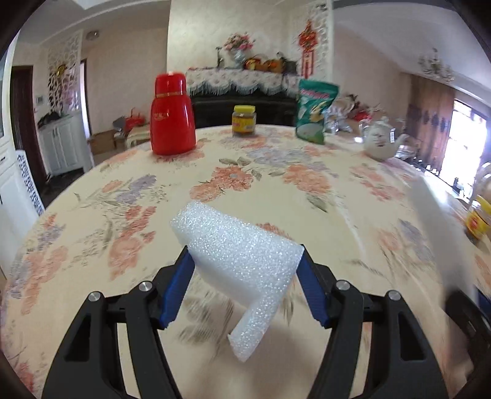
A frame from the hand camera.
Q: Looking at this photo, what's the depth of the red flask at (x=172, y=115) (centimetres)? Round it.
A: Depth: 44 centimetres.
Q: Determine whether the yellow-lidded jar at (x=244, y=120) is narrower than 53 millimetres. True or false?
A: false
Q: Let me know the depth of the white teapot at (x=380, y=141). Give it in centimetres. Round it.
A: The white teapot at (x=380, y=141) sits about 52 centimetres away.
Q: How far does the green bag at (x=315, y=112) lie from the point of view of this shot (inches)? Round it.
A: Close to 23 inches.
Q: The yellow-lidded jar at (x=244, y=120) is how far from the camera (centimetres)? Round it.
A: About 62 centimetres from the camera.
